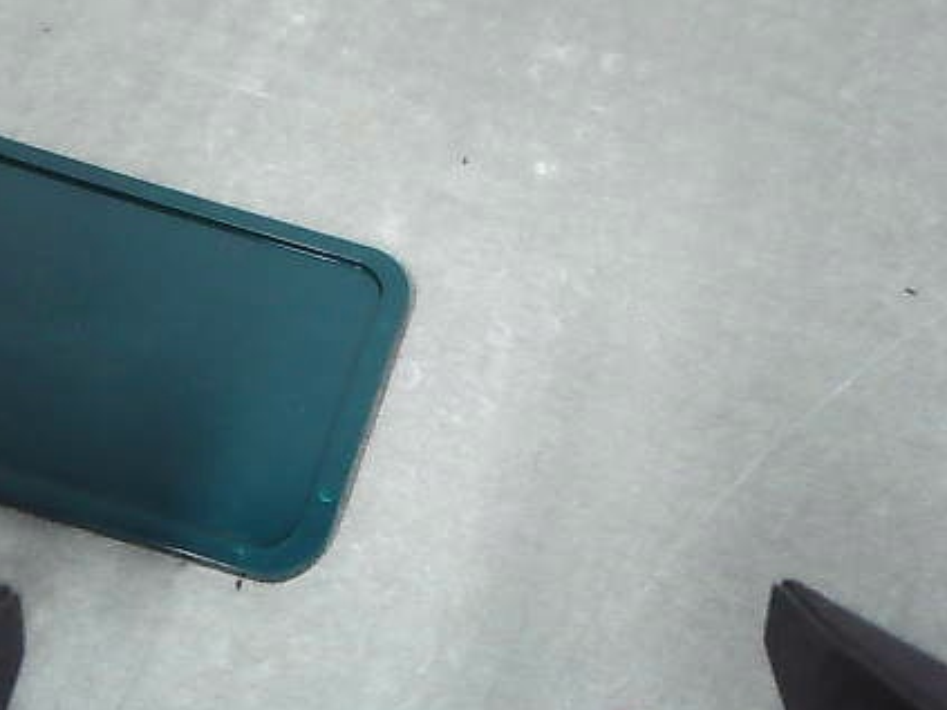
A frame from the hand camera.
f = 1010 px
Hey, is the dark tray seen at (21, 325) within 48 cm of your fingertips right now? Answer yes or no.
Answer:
Yes.
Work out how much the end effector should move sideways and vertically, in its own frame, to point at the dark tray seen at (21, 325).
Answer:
Left: 16.2 cm, down: 6.7 cm.
